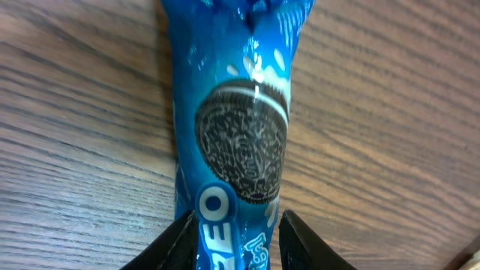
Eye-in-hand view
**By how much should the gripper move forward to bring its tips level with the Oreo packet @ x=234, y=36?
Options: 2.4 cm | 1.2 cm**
1.2 cm

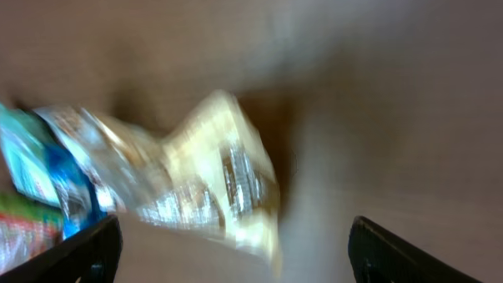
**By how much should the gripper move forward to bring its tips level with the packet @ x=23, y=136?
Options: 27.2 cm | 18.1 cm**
18.1 cm

